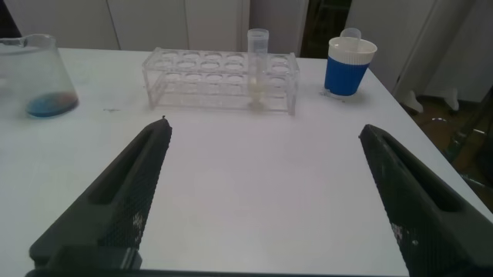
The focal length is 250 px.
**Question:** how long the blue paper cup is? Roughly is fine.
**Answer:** 97 mm

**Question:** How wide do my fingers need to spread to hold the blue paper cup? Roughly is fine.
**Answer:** 64 mm

